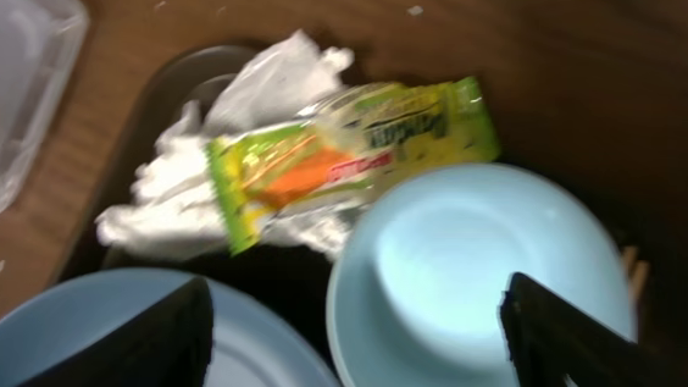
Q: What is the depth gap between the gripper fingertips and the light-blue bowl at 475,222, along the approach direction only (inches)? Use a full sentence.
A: Along the tool axis, the light-blue bowl at 475,222 sits beyond the tool tip by 4 inches.
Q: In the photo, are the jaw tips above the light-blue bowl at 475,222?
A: No.
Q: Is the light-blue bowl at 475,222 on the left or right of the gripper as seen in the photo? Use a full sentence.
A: The light-blue bowl at 475,222 is positioned to the gripper's right.
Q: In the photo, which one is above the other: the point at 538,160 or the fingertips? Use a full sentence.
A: In the photo, the point at 538,160 is above the fingertips.
